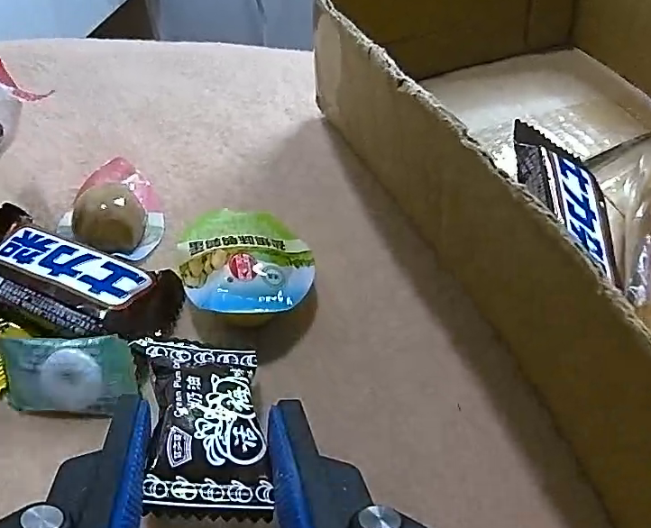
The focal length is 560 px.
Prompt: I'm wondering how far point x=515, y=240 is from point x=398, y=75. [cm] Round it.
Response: 5 centimeters

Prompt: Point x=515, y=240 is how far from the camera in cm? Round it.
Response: 12 centimeters

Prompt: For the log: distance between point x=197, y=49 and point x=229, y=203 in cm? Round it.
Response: 12 centimeters

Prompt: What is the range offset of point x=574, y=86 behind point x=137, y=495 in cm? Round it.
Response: 15 centimeters

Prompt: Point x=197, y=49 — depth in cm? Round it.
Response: 26 centimeters

